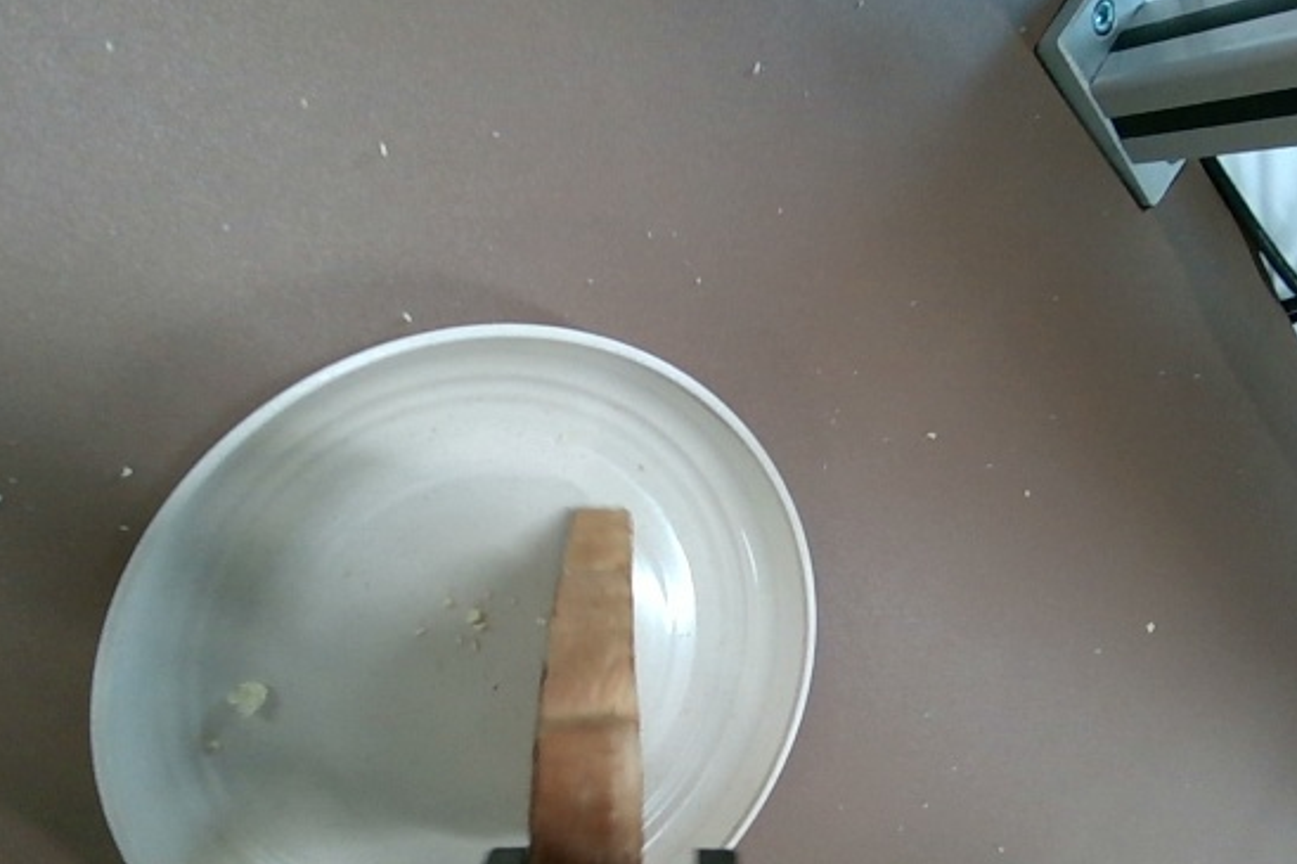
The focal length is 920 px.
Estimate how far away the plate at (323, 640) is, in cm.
25.4
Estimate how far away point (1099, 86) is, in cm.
31.6
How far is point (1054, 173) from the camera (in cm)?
33.1
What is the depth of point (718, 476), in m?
0.279
